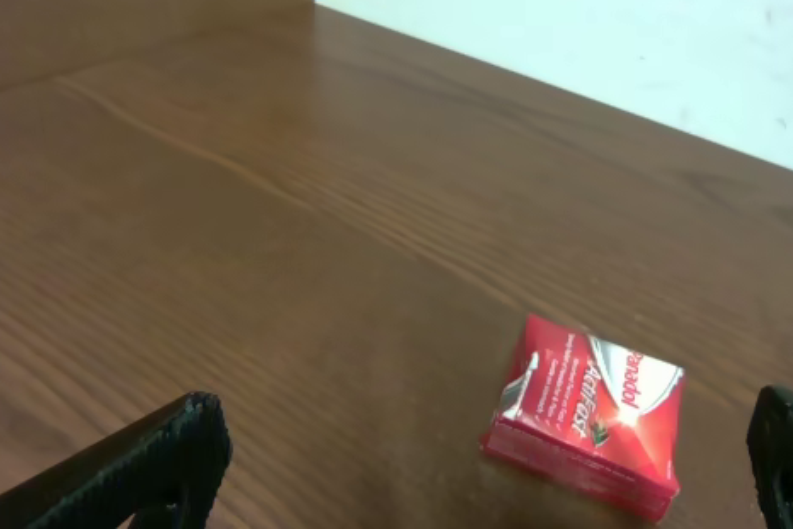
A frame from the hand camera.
The red box @ x=586, y=417 measures 7.8cm across.
